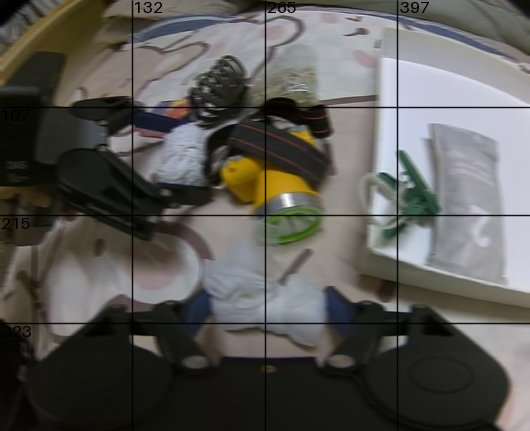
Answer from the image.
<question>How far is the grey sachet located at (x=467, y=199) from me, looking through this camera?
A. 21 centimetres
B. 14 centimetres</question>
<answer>B</answer>
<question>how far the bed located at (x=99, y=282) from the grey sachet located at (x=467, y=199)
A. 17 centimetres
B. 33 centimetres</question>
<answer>B</answer>
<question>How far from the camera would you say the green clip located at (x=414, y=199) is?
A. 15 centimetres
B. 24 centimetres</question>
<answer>A</answer>
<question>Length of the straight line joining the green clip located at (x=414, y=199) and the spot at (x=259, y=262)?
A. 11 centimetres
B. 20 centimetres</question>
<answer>A</answer>
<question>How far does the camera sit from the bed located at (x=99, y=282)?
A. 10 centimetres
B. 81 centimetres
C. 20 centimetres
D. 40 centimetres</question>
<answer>C</answer>
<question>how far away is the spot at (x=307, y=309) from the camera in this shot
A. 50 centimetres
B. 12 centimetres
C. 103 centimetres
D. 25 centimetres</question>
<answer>B</answer>
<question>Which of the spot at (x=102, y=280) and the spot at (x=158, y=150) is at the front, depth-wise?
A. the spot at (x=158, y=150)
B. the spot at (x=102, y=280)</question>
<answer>B</answer>
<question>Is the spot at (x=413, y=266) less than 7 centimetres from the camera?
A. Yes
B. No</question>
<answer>B</answer>
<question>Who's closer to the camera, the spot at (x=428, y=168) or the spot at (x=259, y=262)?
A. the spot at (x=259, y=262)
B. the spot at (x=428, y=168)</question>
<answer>A</answer>
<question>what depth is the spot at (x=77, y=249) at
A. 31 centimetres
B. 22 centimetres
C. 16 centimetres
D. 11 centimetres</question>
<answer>B</answer>
